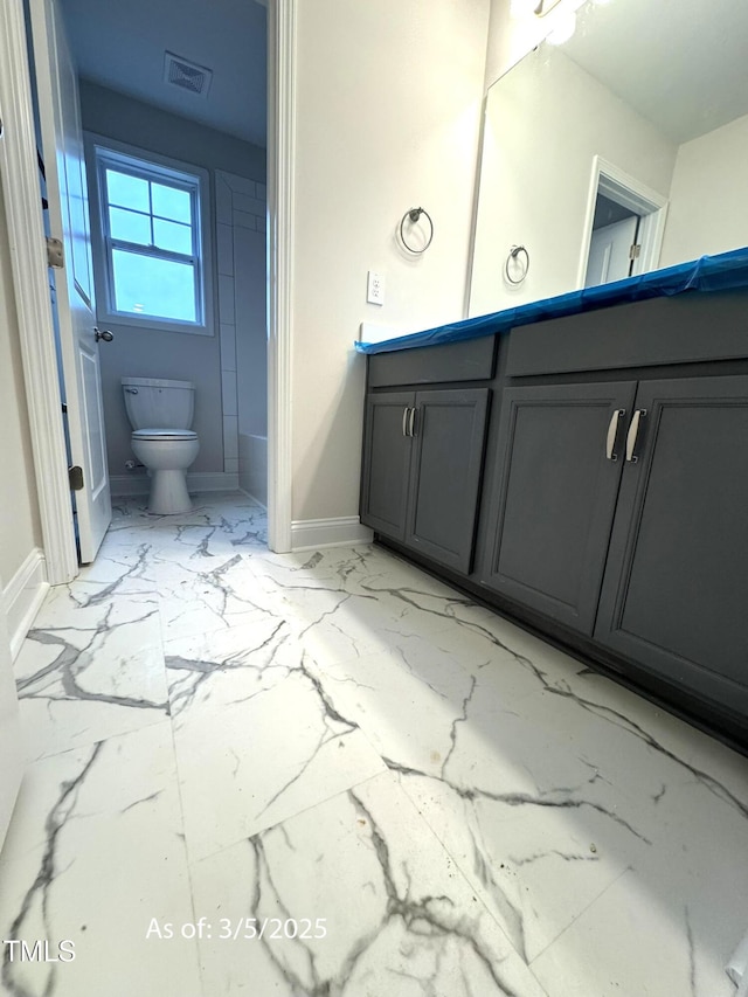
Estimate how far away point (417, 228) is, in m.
1.609
